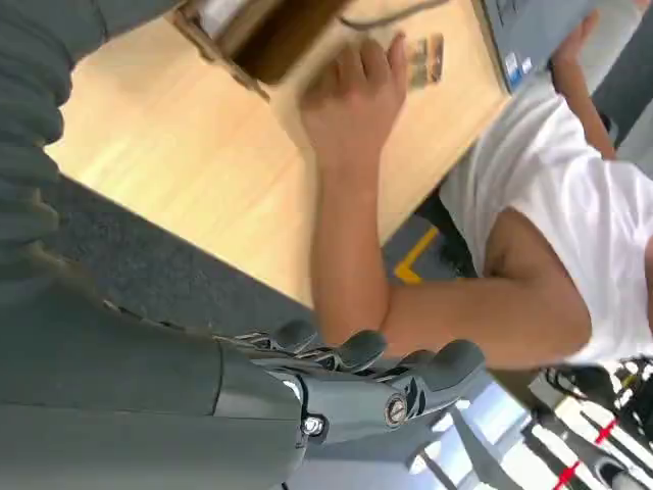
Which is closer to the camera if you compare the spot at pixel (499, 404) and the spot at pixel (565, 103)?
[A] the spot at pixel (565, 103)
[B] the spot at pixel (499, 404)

[A]

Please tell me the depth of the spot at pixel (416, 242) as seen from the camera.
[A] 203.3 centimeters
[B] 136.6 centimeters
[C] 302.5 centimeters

[A]

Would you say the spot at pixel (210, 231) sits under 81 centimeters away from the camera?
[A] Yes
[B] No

[A]

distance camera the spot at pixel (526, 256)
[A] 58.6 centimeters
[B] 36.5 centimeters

[A]

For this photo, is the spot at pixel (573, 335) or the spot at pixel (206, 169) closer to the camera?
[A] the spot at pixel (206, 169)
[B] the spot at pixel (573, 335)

[A]

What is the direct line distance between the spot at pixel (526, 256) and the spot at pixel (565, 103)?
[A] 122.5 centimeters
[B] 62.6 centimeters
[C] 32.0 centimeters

[C]

